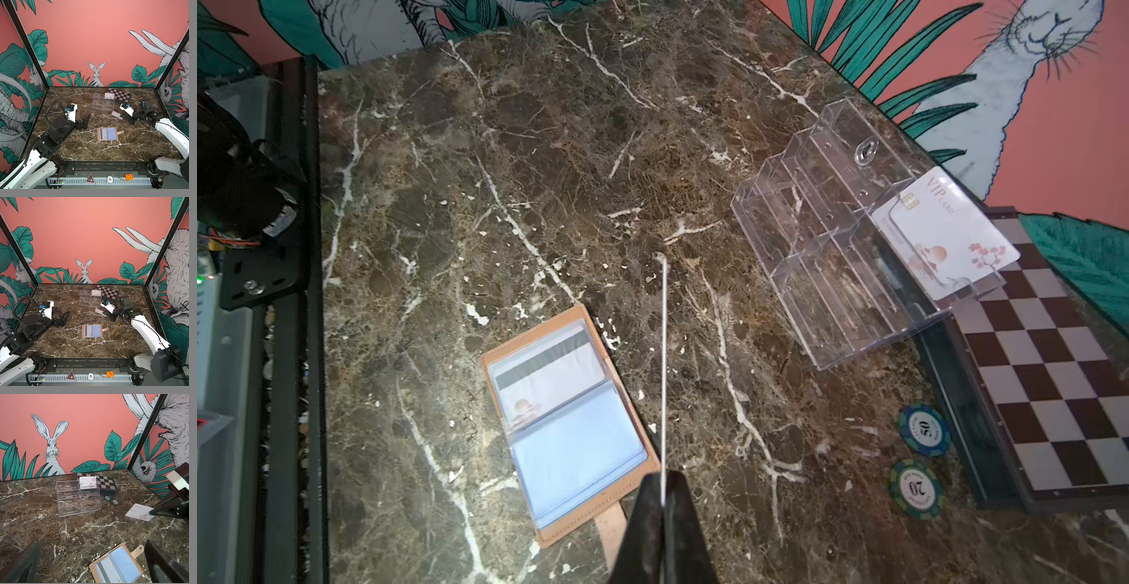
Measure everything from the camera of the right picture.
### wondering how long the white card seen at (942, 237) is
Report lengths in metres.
approximately 0.086 m

